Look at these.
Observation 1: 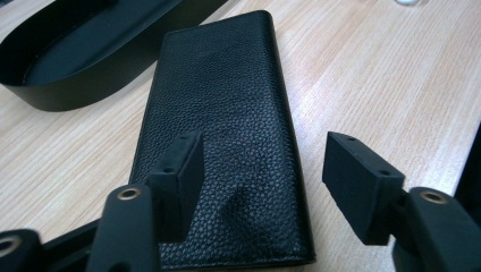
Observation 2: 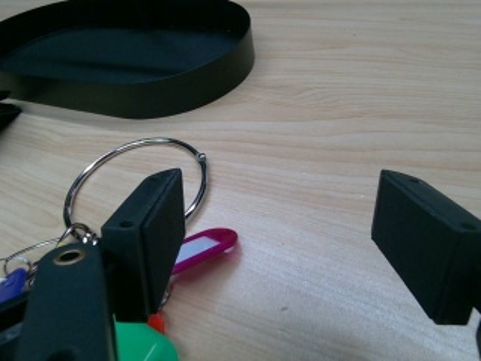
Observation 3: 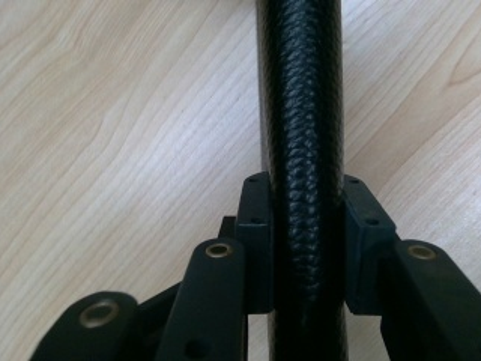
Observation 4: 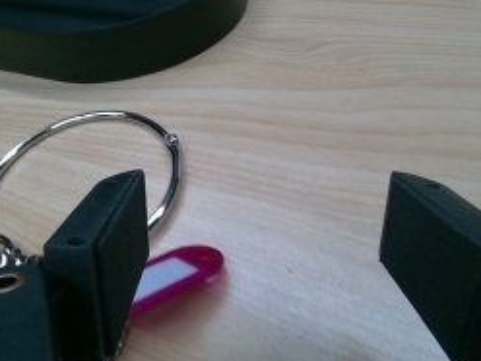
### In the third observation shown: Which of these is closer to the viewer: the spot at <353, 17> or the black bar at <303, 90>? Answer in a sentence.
Comparing how far the spot at <353, 17> and the black bar at <303, 90> are from the camera, the nearer is the black bar at <303, 90>.

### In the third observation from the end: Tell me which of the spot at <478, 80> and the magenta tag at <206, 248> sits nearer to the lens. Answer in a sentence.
Looking at the spot at <478, 80> and the magenta tag at <206, 248>, the camera sits closer to the magenta tag at <206, 248>.

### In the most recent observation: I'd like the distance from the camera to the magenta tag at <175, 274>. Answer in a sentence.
Relative to the camera, the magenta tag at <175, 274> sits at a depth of 0.127 metres.

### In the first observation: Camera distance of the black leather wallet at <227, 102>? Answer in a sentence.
The scene depth at the black leather wallet at <227, 102> is 0.154 metres.

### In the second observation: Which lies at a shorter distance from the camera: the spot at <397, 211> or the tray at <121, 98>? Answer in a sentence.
From the camera's viewpoint, the closer of the spot at <397, 211> and the tray at <121, 98> is the spot at <397, 211>.

